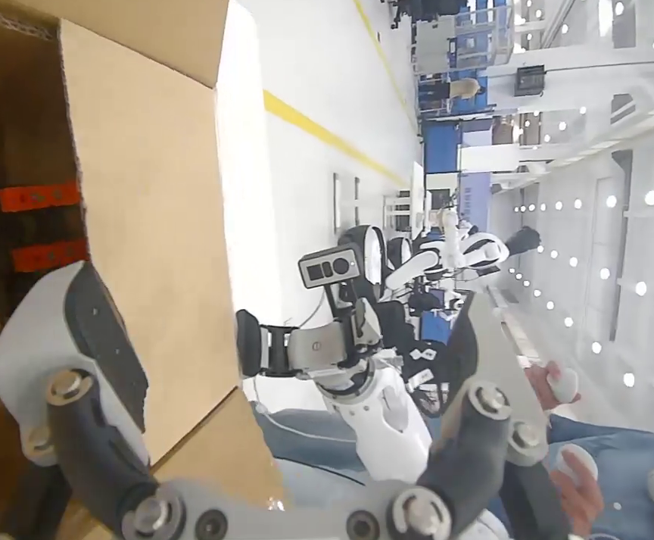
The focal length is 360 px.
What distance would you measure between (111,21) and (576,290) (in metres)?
8.980

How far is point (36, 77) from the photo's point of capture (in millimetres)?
179

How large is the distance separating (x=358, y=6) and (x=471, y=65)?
4.081 m

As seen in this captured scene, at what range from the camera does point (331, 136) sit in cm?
290.5

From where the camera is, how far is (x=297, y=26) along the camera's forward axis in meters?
2.221

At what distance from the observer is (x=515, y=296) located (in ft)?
26.012

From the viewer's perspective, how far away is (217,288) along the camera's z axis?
24.6 cm

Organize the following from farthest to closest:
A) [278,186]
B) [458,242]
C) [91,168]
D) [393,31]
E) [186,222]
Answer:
[393,31] → [458,242] → [278,186] → [186,222] → [91,168]

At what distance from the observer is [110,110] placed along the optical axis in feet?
0.550

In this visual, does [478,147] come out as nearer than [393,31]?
No

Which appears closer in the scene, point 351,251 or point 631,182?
point 351,251

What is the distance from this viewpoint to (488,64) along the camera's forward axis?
6674 millimetres

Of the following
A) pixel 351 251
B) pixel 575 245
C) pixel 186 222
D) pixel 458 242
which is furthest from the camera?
pixel 575 245

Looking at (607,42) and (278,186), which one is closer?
(278,186)

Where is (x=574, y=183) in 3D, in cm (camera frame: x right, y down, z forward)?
(473.7, -164.3, 717.3)

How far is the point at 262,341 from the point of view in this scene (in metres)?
0.326

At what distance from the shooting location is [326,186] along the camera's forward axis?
285.2 centimetres

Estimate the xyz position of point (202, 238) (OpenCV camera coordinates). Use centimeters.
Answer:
(-8.2, -2.0, 23.2)

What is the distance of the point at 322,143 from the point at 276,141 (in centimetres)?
77.2

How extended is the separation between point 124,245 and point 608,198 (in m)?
8.634

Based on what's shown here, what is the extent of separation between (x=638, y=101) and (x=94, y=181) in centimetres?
850.6

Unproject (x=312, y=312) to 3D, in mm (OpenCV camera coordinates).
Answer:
(-108, 305, 2624)

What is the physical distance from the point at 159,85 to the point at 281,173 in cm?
195.7
